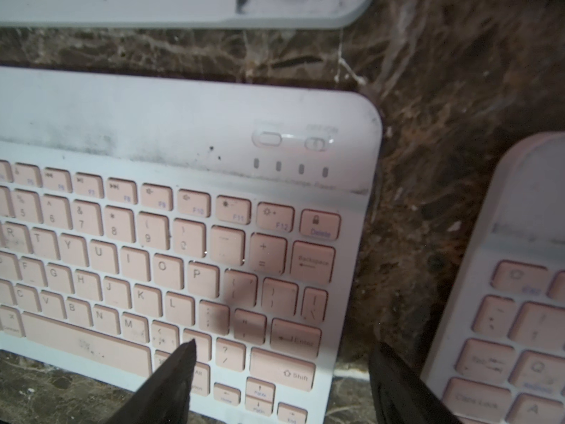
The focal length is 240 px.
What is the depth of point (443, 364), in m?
0.09
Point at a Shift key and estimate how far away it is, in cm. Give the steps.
Location: (275, 368)
Endpoints: (250, 361), (313, 378)
Apparent size = √((313 − 250)² + (378 − 361)²) = 65 px
Actual size ≈ 2.8 cm
Distance from the camera = focal length × actual size / apparent size = 240 × 2.8 / 65 = 10.3 cm
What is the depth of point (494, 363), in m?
0.08
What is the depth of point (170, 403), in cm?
7.2
